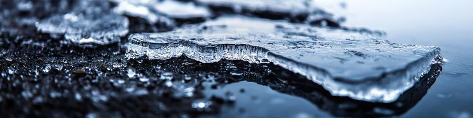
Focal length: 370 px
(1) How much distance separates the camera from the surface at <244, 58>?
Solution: 348 mm.
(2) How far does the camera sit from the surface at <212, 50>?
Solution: 348 mm.
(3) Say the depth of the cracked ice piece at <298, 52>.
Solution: 321 mm.
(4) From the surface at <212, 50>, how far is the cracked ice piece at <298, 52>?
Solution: 82 mm.
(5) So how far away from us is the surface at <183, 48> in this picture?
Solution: 363 mm.
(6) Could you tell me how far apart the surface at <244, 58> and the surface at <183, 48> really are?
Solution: 62 mm.
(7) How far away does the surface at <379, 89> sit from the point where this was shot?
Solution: 259 mm.
